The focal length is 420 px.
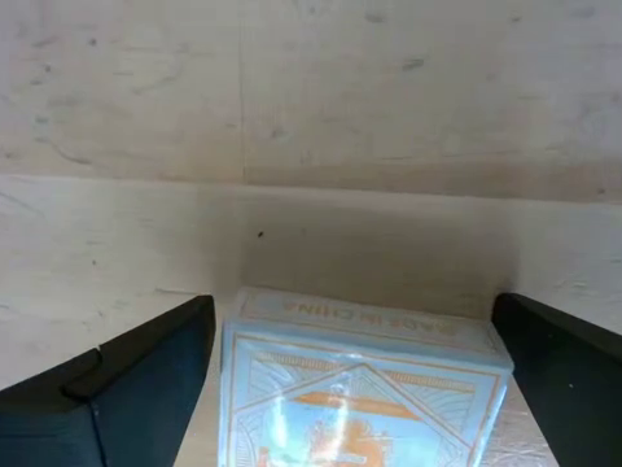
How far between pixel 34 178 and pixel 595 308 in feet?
0.43

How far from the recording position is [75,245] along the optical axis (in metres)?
0.10

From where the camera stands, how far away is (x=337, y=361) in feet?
0.28

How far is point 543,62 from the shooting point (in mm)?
79

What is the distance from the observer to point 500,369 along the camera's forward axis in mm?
84

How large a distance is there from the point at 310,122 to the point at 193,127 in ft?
0.08

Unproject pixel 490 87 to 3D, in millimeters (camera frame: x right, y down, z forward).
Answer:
(35, -29, 81)

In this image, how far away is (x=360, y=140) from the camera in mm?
87

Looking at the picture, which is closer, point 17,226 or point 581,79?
point 581,79

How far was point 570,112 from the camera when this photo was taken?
81mm

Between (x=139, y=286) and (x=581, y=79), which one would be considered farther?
(x=139, y=286)

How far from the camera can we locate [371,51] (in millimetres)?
81

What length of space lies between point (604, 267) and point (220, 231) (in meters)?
0.09

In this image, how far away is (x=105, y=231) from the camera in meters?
0.10

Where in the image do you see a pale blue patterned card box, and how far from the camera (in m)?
(366, 395), 0.089 m

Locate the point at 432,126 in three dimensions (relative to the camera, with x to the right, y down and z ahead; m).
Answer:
(0.025, -0.022, 0.084)

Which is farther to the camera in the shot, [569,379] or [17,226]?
[17,226]
